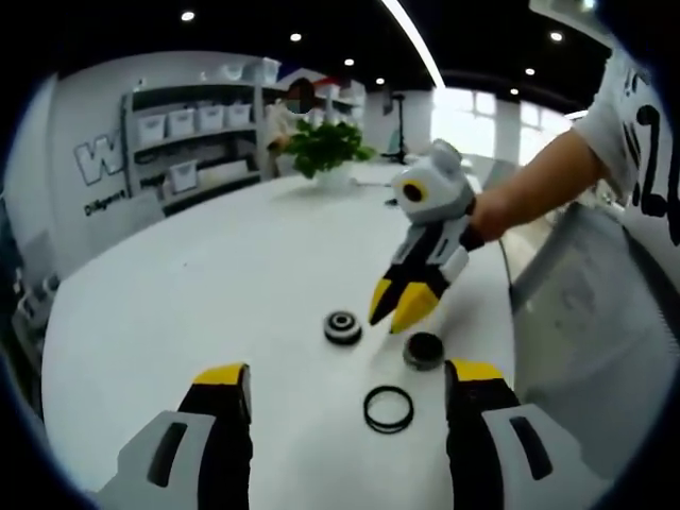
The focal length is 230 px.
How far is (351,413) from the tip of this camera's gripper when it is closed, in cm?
9.2

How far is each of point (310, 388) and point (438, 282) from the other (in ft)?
0.506

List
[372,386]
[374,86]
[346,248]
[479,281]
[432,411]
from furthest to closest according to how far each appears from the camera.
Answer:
[374,86] → [346,248] → [479,281] → [372,386] → [432,411]

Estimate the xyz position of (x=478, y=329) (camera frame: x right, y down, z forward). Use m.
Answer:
(0.169, 0.087, 0.243)

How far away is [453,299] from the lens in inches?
11.76

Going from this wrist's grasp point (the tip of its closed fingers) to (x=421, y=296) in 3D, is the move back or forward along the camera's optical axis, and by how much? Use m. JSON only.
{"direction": "forward", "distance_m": 0.065}

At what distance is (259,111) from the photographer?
1.957m

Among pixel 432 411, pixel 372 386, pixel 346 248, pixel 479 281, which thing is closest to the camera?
pixel 432 411

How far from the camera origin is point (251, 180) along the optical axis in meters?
2.572

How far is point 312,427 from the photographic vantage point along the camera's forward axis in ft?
0.508

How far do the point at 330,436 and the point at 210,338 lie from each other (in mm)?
189

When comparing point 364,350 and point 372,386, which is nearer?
point 372,386

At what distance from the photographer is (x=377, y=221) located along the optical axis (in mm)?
573

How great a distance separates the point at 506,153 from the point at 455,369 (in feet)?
17.611

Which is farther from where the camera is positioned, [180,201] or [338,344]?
[180,201]

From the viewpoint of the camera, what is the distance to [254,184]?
2616 millimetres

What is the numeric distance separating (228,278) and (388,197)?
0.629 metres

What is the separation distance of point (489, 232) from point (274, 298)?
0.299 meters

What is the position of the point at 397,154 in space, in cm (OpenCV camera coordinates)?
(51.0, -105.1, 200.6)

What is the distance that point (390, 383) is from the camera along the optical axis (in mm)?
194

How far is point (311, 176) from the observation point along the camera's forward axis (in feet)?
2.716

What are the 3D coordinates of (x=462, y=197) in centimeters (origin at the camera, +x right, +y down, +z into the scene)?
(11.7, -6.5, 19.9)

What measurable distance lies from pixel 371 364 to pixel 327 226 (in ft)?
1.278

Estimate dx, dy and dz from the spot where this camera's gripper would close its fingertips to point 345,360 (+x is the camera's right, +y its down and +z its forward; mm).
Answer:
(-4, 45, 105)

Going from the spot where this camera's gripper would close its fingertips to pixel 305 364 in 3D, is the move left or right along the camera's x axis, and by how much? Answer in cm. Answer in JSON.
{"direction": "left", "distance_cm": 4.6}

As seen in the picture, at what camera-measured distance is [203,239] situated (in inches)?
20.28

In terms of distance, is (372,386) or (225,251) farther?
(225,251)
